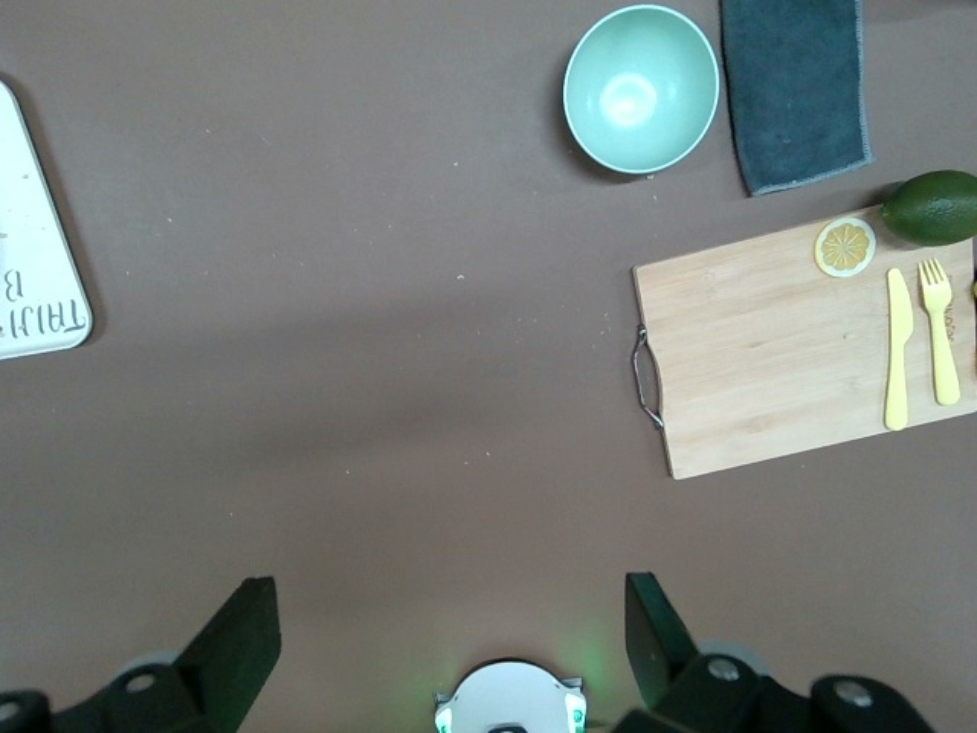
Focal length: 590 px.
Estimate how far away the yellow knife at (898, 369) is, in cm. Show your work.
True size ≈ 16.9 cm
Edges: (897, 430), (900, 271)
Apparent size = √((900 - 897)² + (430 - 271)²) = 159 px
Distance from the camera = focal length · true size / apparent size = 590 · 16.9 / 159 = 62.7 cm
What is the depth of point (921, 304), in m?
0.59
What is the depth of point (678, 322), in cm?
60.0
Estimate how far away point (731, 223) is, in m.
0.58
